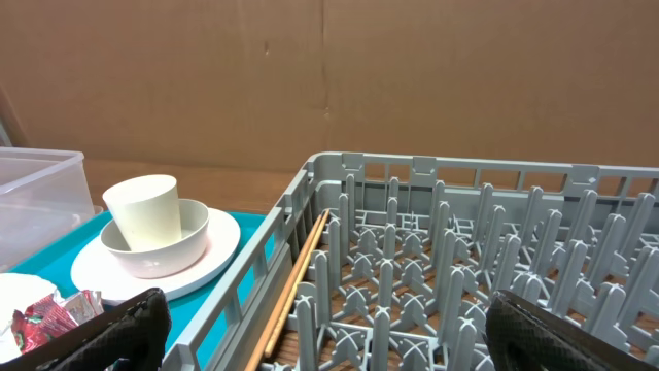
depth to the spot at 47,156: 484mm
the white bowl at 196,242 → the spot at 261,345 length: 163mm
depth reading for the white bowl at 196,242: 380mm
